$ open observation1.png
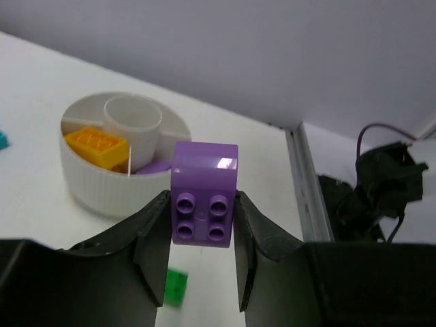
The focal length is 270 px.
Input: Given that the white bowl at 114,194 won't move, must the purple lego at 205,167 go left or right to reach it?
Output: left
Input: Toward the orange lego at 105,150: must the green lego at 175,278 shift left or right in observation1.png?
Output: left
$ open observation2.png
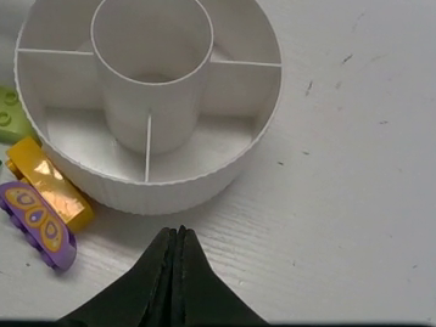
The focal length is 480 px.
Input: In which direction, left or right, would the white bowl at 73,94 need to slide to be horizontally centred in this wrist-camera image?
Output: right
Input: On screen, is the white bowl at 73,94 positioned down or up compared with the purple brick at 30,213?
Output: up
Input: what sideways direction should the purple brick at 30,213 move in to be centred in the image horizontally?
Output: right
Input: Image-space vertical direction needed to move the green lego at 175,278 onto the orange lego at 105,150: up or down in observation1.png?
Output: up
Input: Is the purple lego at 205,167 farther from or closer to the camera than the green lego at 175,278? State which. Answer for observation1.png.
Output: closer
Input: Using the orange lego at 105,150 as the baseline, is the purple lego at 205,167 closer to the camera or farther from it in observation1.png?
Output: closer
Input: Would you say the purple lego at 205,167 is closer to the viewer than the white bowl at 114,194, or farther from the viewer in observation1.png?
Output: closer
